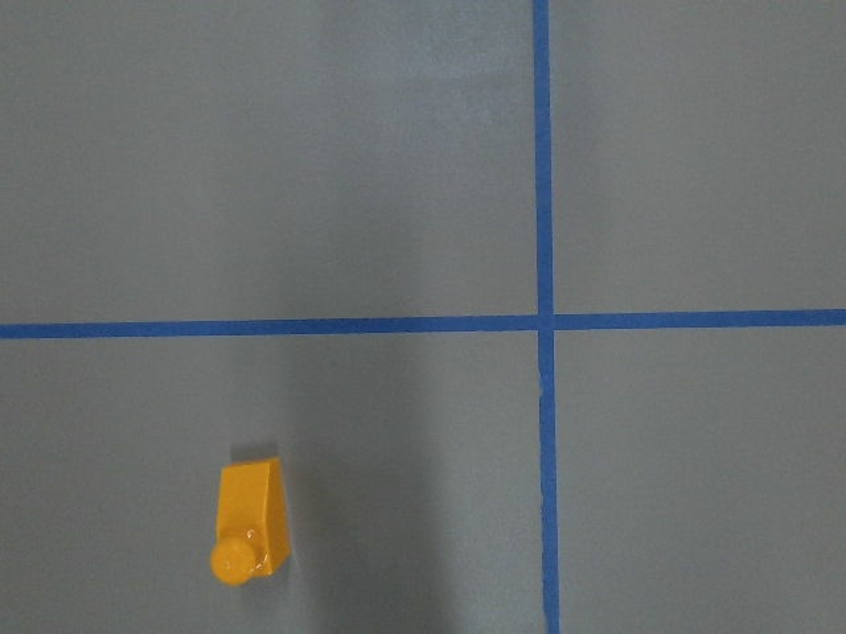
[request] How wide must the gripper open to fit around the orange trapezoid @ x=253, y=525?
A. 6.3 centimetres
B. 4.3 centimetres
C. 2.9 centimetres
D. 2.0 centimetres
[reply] B.
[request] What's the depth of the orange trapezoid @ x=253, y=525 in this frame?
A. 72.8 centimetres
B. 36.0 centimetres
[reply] B.
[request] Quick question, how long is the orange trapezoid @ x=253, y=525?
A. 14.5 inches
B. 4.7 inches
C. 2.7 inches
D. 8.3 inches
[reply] C.
